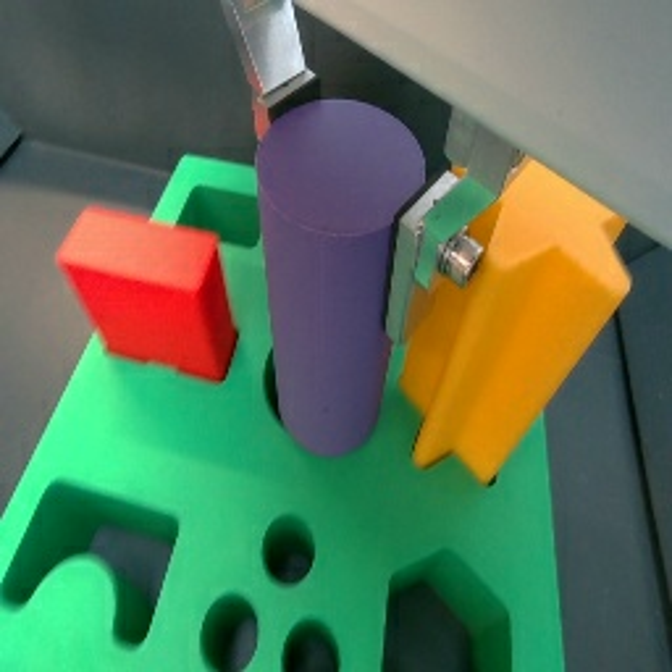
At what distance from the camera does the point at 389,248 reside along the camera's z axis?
4.77 inches

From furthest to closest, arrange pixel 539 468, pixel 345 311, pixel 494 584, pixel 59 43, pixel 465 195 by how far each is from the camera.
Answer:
pixel 59 43, pixel 539 468, pixel 494 584, pixel 345 311, pixel 465 195

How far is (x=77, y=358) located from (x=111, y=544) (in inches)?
3.92

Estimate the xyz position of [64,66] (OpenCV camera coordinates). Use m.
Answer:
(-0.208, -0.159, 0.319)

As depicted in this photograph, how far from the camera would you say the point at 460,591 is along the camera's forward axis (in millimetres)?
185

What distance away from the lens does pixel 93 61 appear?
311 millimetres

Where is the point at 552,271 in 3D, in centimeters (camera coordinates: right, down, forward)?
(6.2, -1.3, 11.2)

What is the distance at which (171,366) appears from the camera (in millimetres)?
202

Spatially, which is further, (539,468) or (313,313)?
(539,468)

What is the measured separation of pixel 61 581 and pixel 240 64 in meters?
0.253

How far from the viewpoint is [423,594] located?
0.204 m

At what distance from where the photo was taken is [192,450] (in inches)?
7.32

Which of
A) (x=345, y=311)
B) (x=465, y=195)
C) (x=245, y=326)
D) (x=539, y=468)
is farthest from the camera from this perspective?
(x=245, y=326)

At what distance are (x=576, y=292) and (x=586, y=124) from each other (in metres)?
0.059

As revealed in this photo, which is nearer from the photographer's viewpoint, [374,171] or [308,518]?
[374,171]

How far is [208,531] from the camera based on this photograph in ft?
0.559

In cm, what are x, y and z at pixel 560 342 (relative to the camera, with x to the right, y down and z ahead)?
(6.8, 0.2, 12.0)

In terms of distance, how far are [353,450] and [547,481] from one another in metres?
0.089

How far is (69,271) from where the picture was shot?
0.169 metres

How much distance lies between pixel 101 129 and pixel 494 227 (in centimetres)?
34.2

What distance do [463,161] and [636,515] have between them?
0.697 ft

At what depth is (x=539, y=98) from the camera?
0.203 feet
